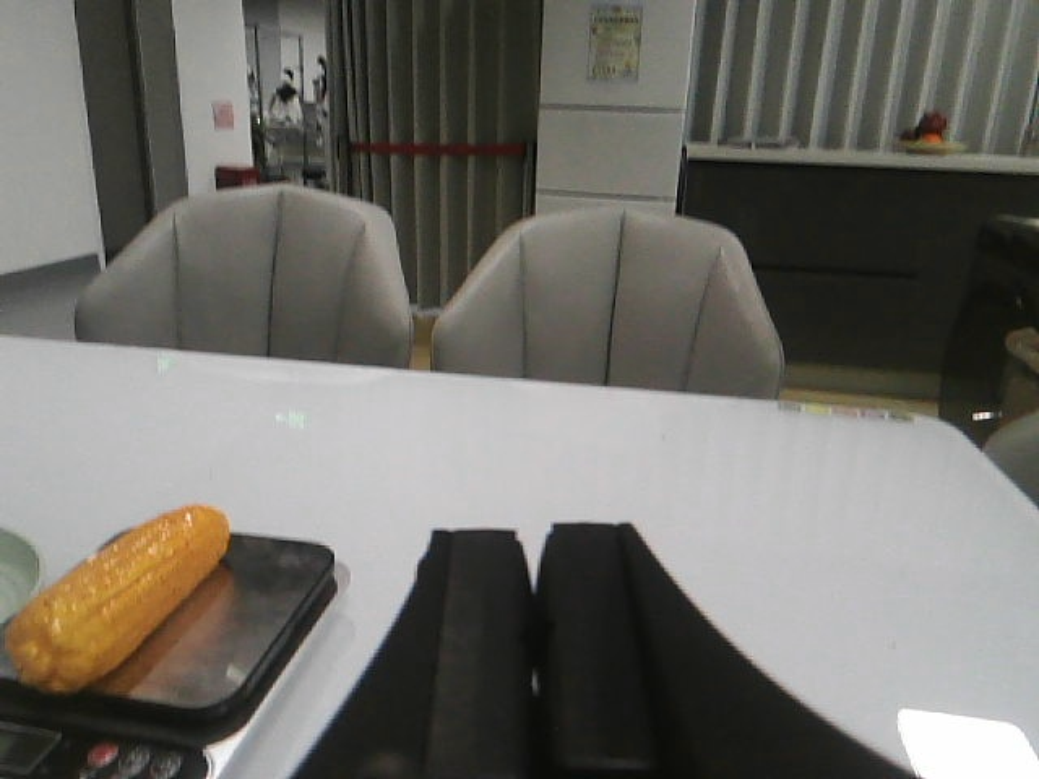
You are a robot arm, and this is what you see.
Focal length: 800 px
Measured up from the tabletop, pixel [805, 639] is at 0.0 inches.
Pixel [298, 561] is 1.6 inches above the tabletop.
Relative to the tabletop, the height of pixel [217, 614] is 1.5 inches.
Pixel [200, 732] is 1.0 inches above the tabletop.
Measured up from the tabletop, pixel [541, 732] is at 8.9 inches.
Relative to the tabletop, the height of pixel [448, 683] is 9.1 inches.
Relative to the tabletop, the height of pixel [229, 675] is 1.5 inches.
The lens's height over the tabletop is 11.3 inches.
